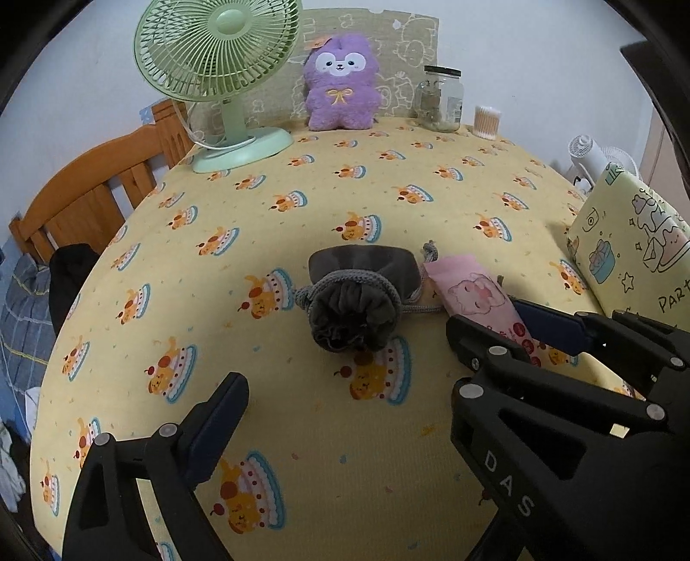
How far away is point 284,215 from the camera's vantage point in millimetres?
218

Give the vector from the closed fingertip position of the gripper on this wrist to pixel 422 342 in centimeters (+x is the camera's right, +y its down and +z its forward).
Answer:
(3.9, -1.3, 0.4)

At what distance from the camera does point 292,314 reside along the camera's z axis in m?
0.149

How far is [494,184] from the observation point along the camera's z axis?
263 mm

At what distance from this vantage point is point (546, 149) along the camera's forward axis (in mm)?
535

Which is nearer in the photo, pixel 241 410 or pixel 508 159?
pixel 241 410

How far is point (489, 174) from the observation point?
0.919 feet

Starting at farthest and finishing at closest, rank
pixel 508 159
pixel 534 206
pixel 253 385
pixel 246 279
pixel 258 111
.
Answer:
pixel 258 111 > pixel 508 159 > pixel 534 206 > pixel 246 279 > pixel 253 385

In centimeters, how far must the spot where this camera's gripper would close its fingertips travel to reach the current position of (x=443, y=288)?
6.7

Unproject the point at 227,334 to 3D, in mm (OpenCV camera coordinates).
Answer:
(-69, 19, 141)

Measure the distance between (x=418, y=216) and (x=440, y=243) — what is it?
0.037 metres

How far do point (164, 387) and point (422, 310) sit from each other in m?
0.154

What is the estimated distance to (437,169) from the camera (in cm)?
28.2

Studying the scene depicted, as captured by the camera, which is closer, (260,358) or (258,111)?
(260,358)

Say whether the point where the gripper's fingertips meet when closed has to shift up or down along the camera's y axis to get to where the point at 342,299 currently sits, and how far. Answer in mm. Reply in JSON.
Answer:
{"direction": "up", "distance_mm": 36}

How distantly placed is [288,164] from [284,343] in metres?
0.263

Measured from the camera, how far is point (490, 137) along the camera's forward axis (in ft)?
1.379

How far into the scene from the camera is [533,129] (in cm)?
49.2

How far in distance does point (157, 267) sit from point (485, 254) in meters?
0.267

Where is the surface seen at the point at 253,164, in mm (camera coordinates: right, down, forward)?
(-131, -190, 317)

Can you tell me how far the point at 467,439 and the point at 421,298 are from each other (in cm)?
10.0

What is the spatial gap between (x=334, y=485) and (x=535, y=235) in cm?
24.9

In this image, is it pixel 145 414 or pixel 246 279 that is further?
pixel 246 279

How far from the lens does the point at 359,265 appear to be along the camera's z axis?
120mm

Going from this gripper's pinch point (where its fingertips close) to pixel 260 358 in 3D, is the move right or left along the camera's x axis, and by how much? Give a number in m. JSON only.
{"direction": "left", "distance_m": 0.045}

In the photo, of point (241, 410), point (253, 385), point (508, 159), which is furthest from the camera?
point (508, 159)

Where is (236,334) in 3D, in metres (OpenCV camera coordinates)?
(-0.063, 0.018, 0.141)
